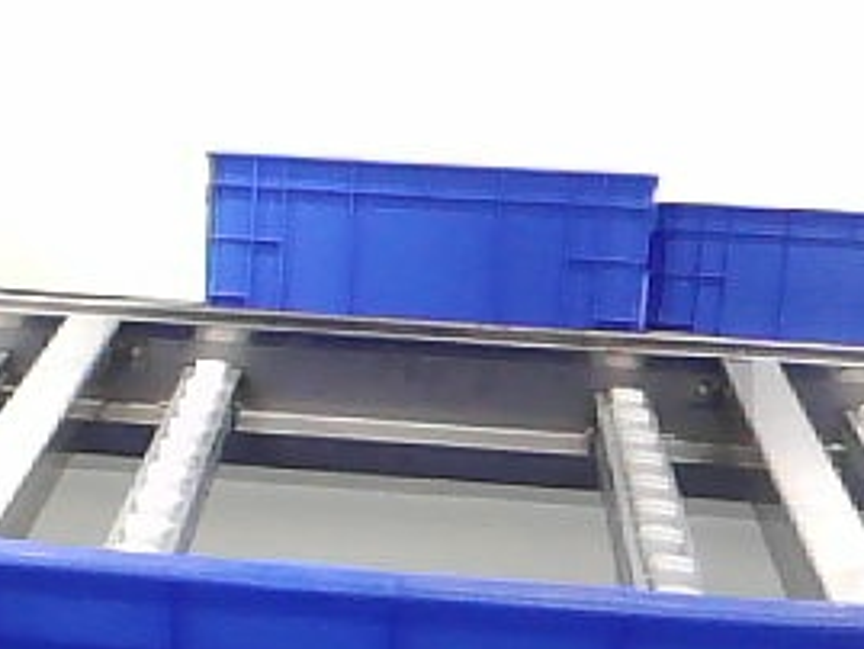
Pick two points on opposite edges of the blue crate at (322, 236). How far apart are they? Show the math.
True span ≈ 41.9 cm
Edges: (211, 230), (647, 253)
Apparent span = √((647 − 211)² + (253 − 230)²) = 437 px
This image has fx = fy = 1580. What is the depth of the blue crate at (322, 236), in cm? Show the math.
Depth = focal length × true span ÷ apparent span = 1580 × 41.9 ÷ 437 = 151.5 cm
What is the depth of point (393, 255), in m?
1.529
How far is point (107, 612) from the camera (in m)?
0.505
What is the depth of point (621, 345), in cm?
116.6
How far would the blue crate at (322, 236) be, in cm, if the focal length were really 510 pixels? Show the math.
Depth = focal length × true span ÷ apparent span = 510 × 41.9 ÷ 437 = 48.9 cm
